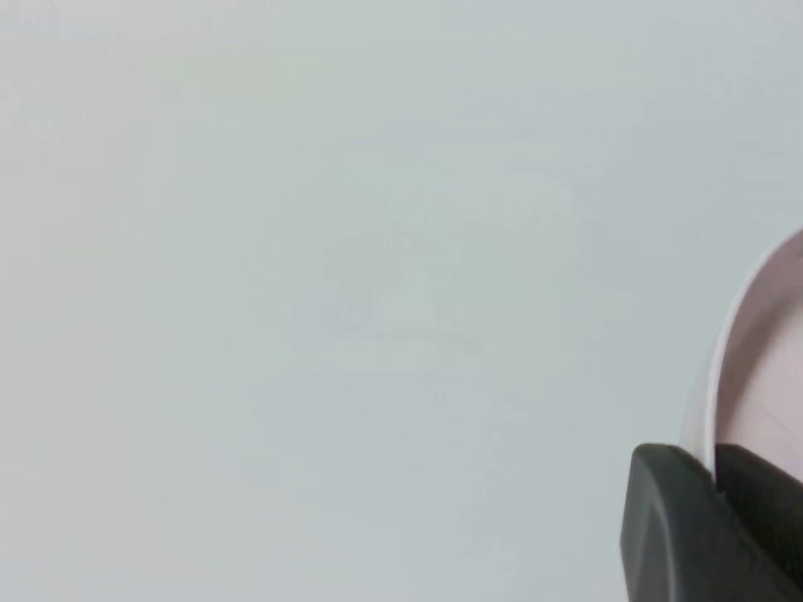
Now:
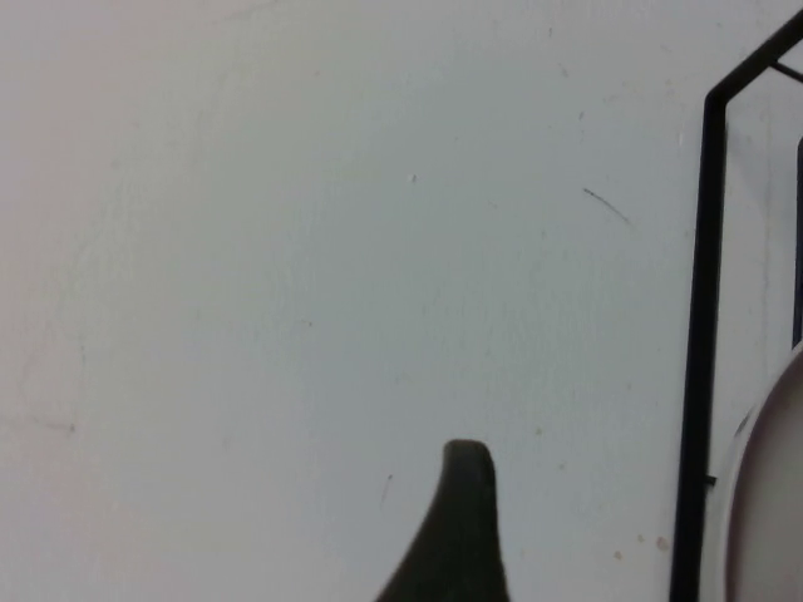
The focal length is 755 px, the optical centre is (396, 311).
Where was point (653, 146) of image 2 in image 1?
out of view
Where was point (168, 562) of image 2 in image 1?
[538, 451]
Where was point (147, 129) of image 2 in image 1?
[548, 105]
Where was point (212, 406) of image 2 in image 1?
[577, 341]
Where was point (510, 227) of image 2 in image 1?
out of view
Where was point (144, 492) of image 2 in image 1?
[525, 397]
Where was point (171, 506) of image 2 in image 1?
[542, 411]
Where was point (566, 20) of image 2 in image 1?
out of view
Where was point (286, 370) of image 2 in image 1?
[634, 321]
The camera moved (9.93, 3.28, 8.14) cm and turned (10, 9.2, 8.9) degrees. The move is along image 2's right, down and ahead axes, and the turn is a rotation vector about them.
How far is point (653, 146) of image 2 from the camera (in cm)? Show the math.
Match in image 1: out of view, so can't triangulate
Depth by eye ≈ 37.7 cm
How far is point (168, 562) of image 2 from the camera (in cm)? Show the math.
Match in image 1: (538, 451)
Lens distortion: small
With the camera's turn undone = (538, 451) rotated by (-10, -9.2, -8.9) degrees = (450, 573)
Shift in x = 450 - 168 = 282 px
Pixels from centre = 450 - 396 = 54 px
Depth = (focal length · move right - pixels from centre · move ahead) / shift = (755 · 9.93 - 54 · 8.14) / 282 = (7497.15 - 439.56) / 282 = 7057.59 / 282 = 25.0 cm
